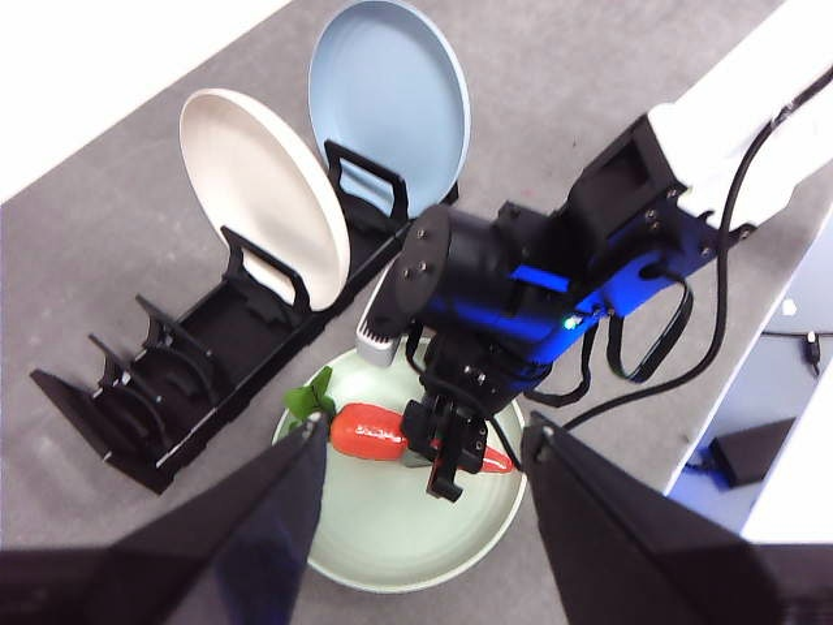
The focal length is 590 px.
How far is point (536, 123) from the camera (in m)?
0.69
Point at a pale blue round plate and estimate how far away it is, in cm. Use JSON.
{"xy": [389, 108], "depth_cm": 56.9}
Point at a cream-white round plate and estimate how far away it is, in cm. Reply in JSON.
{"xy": [255, 184], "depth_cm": 52.0}
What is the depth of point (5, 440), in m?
0.54
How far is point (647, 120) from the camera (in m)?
0.26
